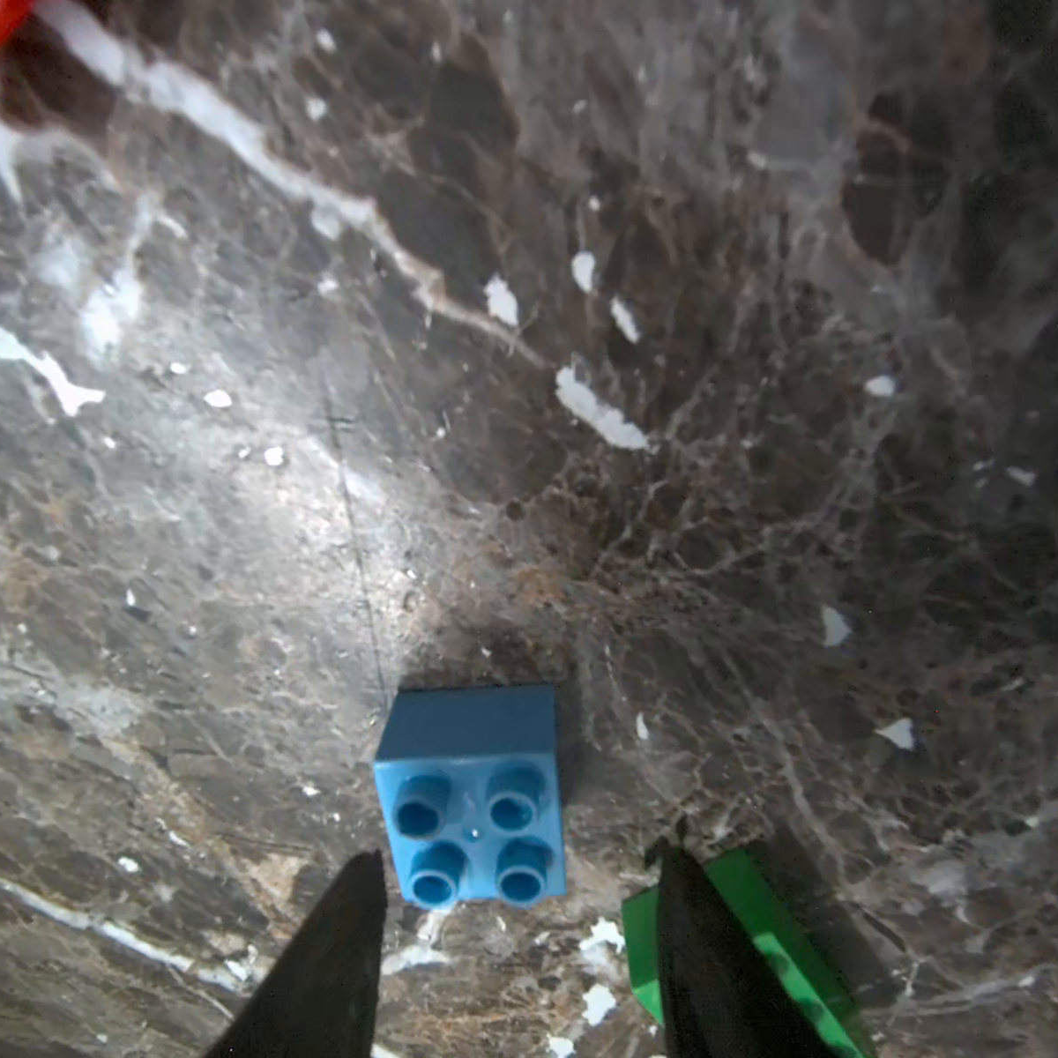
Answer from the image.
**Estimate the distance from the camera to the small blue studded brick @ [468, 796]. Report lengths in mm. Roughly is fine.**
Around 104 mm.

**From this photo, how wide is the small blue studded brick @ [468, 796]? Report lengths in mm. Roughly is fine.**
Around 32 mm.

